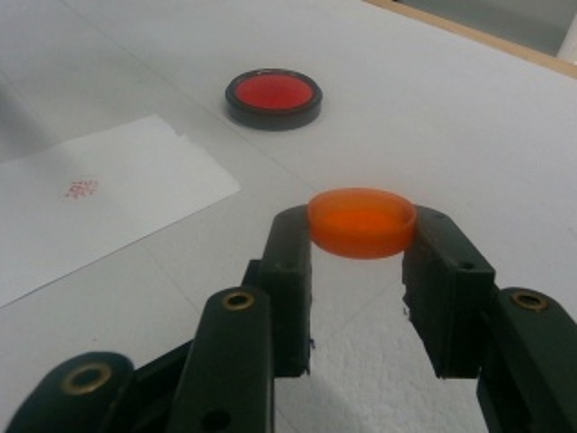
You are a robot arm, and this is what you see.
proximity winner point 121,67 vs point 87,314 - Point 87,314
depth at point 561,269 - 18.1 cm
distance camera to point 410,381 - 14.4 cm
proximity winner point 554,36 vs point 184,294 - Point 184,294
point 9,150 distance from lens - 24.7 cm
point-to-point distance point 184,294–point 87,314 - 3.8 cm
